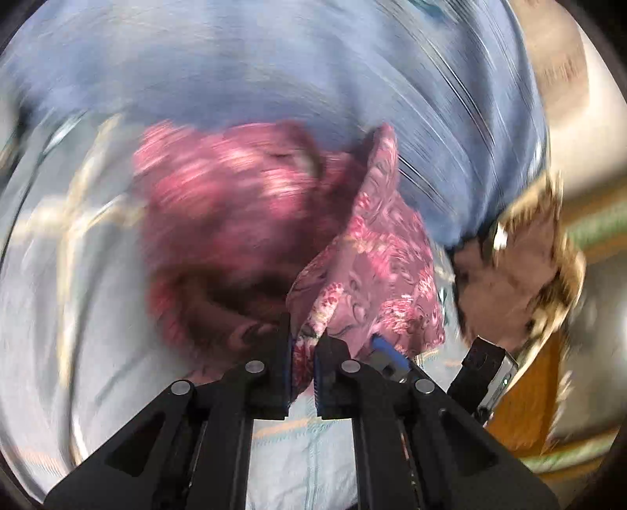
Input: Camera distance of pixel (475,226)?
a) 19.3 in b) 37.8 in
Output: a)
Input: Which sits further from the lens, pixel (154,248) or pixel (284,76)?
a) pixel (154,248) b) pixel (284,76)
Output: b)
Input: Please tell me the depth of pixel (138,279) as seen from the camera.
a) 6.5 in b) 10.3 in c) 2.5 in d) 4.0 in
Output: a)
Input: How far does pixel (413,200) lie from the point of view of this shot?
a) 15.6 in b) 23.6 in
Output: a)
